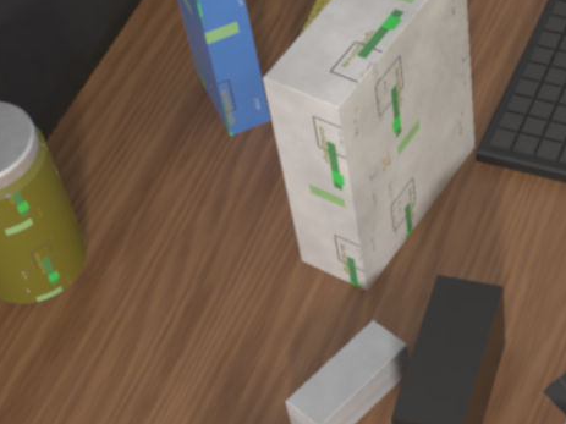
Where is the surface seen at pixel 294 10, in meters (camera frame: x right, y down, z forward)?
(0.010, -0.179, 1.321)

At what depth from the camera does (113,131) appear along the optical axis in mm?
1258

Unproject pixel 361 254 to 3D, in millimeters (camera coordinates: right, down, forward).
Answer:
(57, 31, 1082)

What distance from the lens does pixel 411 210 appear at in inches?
44.48

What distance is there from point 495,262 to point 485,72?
19.8 centimetres

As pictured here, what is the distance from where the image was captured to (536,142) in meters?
1.164

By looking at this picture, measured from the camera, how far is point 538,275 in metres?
1.104

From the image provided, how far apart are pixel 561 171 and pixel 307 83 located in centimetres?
26.7

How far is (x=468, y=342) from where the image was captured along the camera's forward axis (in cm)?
99.1

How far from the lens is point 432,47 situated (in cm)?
104.8

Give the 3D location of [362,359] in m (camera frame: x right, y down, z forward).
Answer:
(0.056, 0.104, 1.037)

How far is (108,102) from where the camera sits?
1.281m

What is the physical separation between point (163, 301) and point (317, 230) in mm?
137

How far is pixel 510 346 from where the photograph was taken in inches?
42.07

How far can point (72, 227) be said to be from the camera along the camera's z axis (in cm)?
113.6
